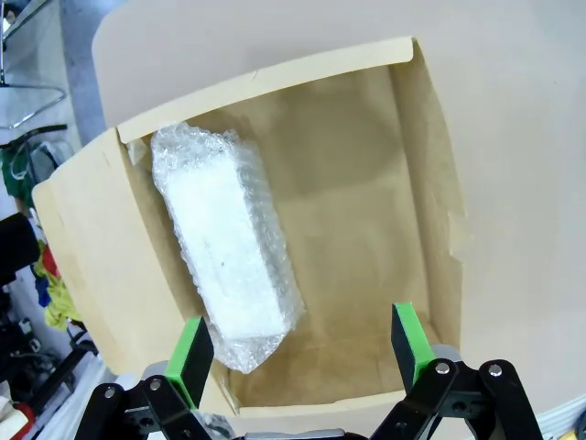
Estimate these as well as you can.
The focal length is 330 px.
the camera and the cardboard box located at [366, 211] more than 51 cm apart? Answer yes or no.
no

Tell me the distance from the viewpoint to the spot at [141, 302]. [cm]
23.5 cm

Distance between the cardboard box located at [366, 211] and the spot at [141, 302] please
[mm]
195 mm

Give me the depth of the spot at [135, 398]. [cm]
9.2 cm

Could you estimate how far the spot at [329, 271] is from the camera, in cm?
28.9 cm

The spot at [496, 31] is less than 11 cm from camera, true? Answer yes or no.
no

